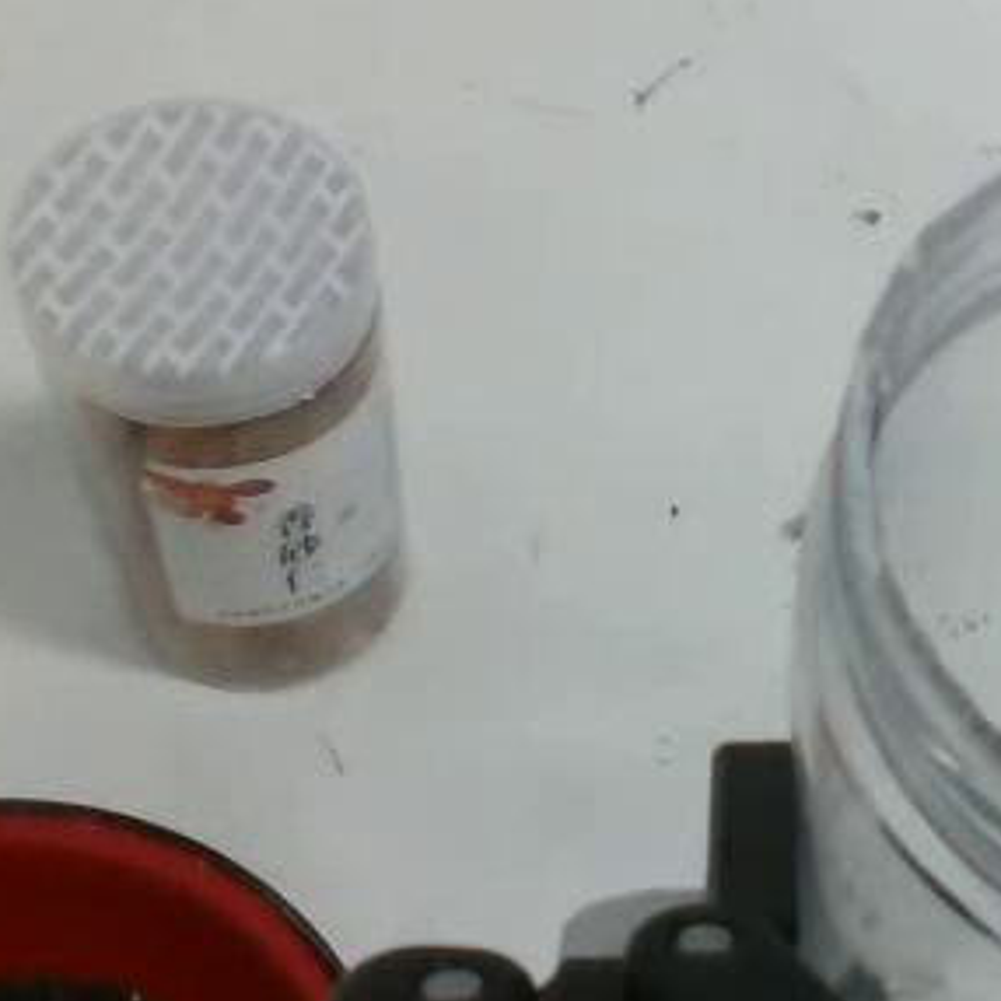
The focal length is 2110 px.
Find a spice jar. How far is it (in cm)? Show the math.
Position in the image: (190, 250)
Endpoints: (74, 439), (378, 344)
Apparent size = √((378 - 74)² + (439 - 344)²) = 318 px
True size ≈ 6.0 cm
Depth = focal length × true size / apparent size = 2110 × 6.0 / 318 = 39.8 cm
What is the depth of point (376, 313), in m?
0.397
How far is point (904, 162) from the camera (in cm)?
56.7
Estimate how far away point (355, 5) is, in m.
0.576
